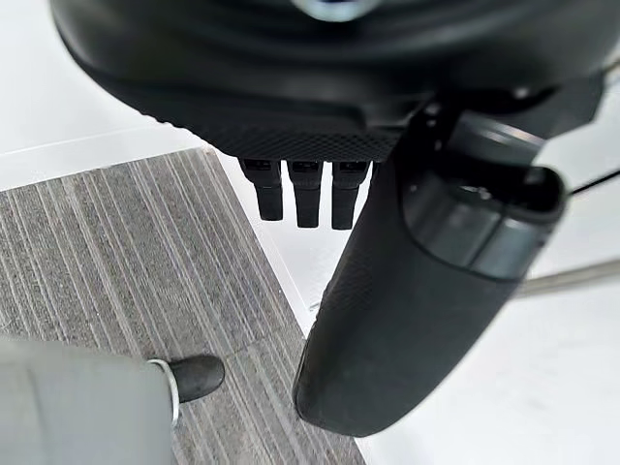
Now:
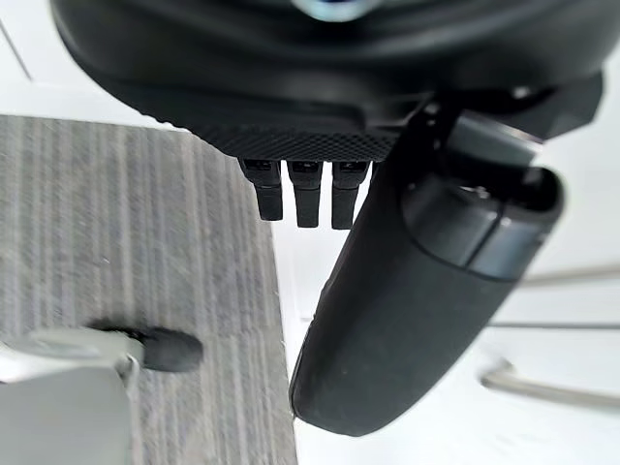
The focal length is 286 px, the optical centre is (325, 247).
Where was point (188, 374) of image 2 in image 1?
[218, 398]
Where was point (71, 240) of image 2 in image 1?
[56, 307]
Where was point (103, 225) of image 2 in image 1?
[81, 281]
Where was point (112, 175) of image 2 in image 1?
[75, 230]
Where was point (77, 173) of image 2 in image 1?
[39, 240]
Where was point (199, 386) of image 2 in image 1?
[233, 406]
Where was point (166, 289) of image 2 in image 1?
[166, 323]
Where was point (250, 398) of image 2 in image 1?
[288, 401]
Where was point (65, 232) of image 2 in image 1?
[47, 301]
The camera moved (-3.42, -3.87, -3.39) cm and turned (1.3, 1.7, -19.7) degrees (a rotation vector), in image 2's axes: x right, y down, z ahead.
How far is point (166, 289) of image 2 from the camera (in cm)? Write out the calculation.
Match in image 1: (166, 323)
Lens distortion: small
Without the rotation = (166, 323) rotated by (-1.3, -1.7, 19.7) degrees = (136, 270)
Disparity in x = 136 - 166 = -30 px
Pixels from centre = 136 - 325 = -189 px
Depth = (focal length · move right - pixels from centre · move ahead) / disparity = (286 · (-3.42) - (-189) · (-3.39)) / (-30) = (-978.12 - 640.71) / (-30) = -1618.83 / (-30) = 54.0 cm
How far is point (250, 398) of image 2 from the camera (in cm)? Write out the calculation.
Match in image 1: (288, 401)
Lens distortion: small
Without the rotation = (288, 401) rotated by (-1.3, -1.7, 19.7) degrees = (227, 387)
Disparity in x = 227 - 250 = -23 px
Pixels from centre = 227 - 325 = -98 px
Depth = (focal length · move right - pixels from centre · move ahead) / disparity = (286 · (-3.42) - (-98) · (-3.39)) / (-23) = (-978.12 - 332.22) / (-23) = -1310.34 / (-23) = 57.0 cm
